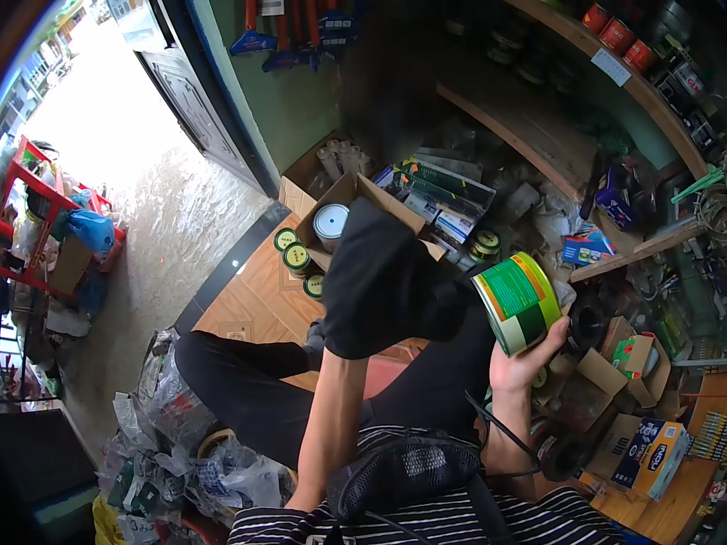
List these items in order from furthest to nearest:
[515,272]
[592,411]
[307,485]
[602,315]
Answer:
[602,315] > [592,411] > [307,485] > [515,272]

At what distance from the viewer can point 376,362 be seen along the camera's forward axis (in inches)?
25.72

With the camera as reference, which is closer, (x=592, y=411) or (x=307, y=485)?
(x=307, y=485)

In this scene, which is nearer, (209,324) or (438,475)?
(438,475)

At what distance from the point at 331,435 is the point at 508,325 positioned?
263mm

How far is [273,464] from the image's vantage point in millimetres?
768

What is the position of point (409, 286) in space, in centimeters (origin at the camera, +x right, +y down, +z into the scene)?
(5.0, 1.6, 30.2)

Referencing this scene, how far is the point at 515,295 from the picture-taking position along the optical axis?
24.3 centimetres

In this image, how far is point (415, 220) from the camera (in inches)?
30.75

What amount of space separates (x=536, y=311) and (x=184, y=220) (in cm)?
147.3

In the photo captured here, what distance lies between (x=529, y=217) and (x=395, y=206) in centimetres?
52.6

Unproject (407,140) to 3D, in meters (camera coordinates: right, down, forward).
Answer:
(0.125, -0.401, 0.773)

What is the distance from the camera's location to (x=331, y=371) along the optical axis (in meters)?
0.34

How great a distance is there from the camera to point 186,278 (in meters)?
1.12

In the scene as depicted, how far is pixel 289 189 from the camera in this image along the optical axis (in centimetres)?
92.6

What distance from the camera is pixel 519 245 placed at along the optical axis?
0.85m

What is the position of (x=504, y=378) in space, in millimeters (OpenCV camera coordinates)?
(172, 132, 296)

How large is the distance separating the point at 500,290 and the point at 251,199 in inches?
47.39

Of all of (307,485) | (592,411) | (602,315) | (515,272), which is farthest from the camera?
(602,315)

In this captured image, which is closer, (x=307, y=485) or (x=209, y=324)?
(x=307, y=485)

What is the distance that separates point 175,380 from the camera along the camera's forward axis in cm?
74.9

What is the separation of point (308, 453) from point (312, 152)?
37.76 inches

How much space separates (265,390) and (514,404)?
0.46 metres
